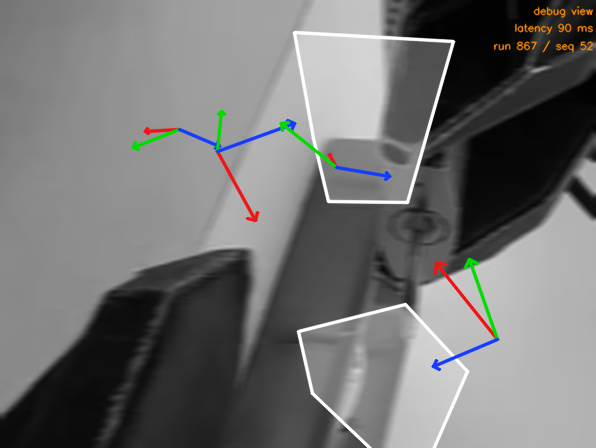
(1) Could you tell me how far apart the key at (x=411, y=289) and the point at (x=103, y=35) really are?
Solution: ~19.9 cm
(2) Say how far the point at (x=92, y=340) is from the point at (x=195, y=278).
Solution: ~1.6 cm
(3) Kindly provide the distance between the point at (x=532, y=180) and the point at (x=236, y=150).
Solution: ~30.9 cm
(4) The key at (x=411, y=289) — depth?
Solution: ~11.8 cm
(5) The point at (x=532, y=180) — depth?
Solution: ~13.5 cm
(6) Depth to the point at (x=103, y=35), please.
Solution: ~28.7 cm
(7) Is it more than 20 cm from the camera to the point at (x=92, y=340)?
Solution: No
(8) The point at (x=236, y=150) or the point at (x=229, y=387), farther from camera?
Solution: The point at (x=236, y=150)
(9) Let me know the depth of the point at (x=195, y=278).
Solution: ~8.9 cm
